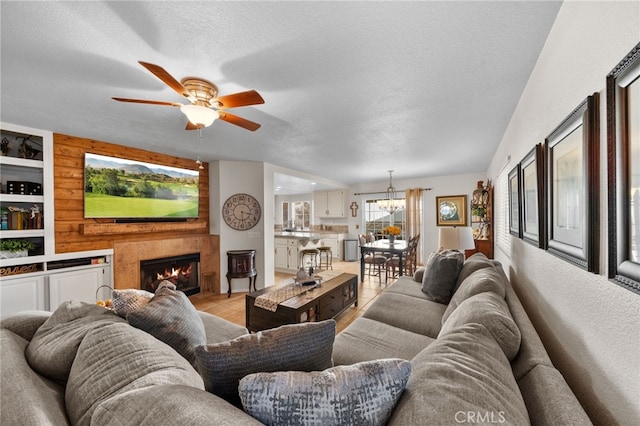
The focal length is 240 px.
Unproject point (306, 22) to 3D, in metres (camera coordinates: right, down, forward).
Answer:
(-0.07, -0.95, 1.23)

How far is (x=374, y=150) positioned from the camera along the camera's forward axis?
141 inches

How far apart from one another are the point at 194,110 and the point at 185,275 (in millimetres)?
3342

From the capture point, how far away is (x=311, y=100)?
2.04 m

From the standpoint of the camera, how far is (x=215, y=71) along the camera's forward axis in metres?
1.62

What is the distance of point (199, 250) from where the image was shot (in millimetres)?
4309

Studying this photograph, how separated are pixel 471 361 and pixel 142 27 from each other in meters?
2.07

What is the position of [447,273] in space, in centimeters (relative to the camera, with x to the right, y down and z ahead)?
(126, 60, 242)

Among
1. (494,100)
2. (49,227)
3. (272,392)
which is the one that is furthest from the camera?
(49,227)

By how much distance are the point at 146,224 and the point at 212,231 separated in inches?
40.4

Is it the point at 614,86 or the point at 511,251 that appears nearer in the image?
the point at 614,86

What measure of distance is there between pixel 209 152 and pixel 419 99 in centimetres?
305

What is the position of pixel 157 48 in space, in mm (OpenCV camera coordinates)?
(-932, -943, 1404)

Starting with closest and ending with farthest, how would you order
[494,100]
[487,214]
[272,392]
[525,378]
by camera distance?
1. [272,392]
2. [525,378]
3. [494,100]
4. [487,214]

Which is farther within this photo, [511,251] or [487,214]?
[487,214]

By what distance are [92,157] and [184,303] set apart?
118 inches

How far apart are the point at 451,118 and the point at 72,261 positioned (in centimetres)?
467

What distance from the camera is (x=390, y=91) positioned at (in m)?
1.90

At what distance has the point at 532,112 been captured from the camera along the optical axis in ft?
5.36

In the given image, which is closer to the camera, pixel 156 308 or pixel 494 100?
pixel 156 308

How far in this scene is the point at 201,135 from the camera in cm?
297

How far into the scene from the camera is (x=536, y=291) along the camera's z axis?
1.53m

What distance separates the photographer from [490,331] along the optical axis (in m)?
1.02
